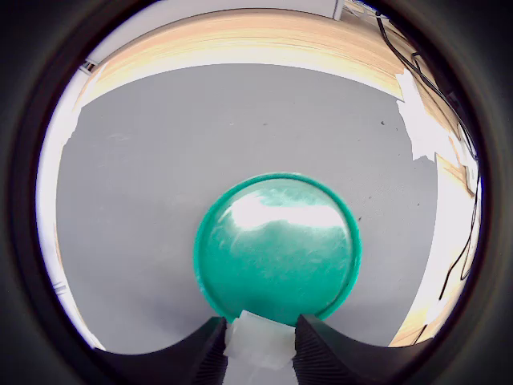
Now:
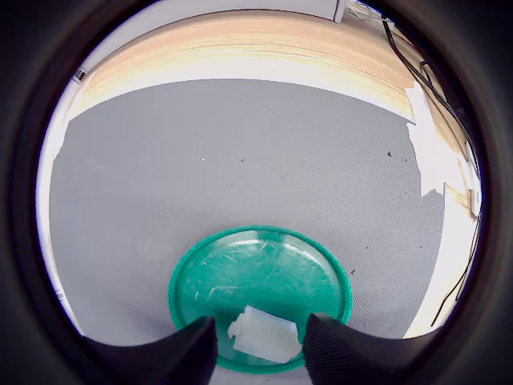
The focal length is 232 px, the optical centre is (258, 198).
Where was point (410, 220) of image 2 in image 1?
[405, 179]
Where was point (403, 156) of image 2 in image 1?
[394, 125]
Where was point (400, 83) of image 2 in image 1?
[391, 70]
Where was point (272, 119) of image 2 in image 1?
[287, 95]
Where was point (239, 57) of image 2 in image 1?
[255, 47]
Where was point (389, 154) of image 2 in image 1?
[382, 123]
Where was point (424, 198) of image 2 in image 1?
[416, 161]
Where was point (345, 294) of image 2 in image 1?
[355, 237]
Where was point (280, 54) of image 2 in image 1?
[289, 46]
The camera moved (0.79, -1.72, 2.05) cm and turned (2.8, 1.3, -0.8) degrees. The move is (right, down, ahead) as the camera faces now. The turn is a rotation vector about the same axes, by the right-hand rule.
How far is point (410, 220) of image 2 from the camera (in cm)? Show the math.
In image 1: (405, 179)
Lens distortion: too large to triangulate
Estimated depth: about 8.9 cm
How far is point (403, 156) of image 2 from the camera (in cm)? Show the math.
In image 1: (394, 125)
Lens distortion: too large to triangulate
Estimated depth: about 9.2 cm
